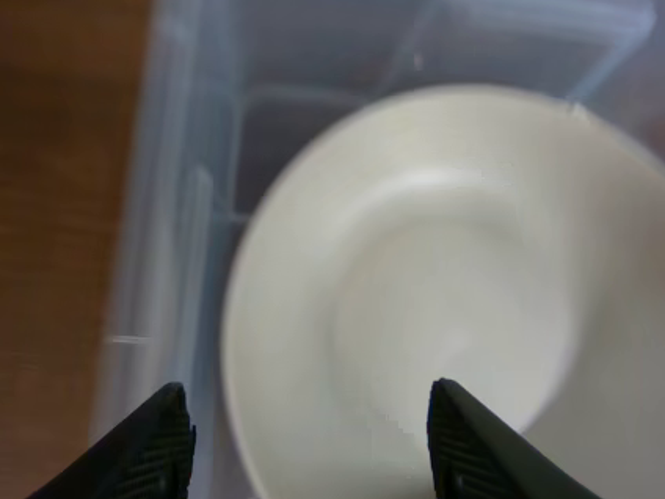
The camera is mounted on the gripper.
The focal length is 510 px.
- Sideways move to line up with the container at (661, 33), please. Roughly is fine.
- Looks like 6 inches right.
- In the gripper's camera frame: up or down to point at the container at (661, 33)?
- Up from the camera's view.
- What advance is still needed to bring the fingertips level with the container at (661, 33)? Roughly is fine.
- 6 inches in the pointing direction.
- Side of the white bowl at (482, 250) with respect to the end effector: left or right?
- My answer: right.
